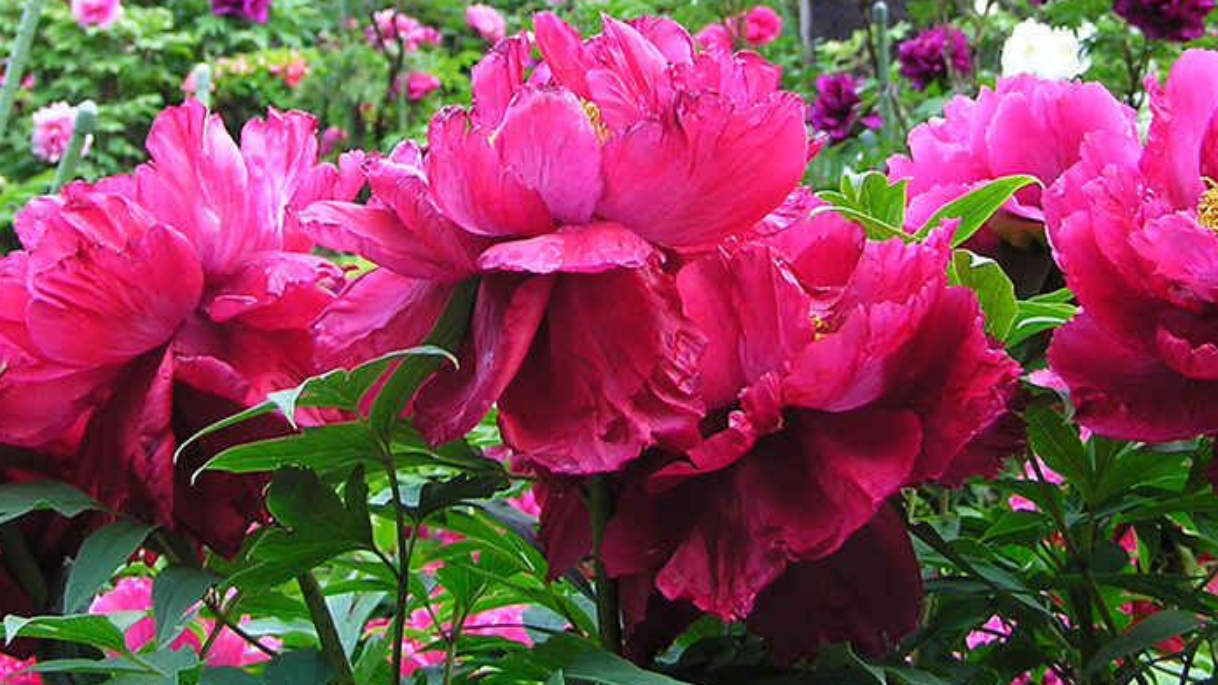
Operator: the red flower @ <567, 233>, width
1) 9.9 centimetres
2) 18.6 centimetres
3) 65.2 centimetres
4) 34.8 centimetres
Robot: 2) 18.6 centimetres
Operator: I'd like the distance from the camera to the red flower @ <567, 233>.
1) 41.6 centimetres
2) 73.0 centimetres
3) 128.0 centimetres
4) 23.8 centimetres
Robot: 2) 73.0 centimetres
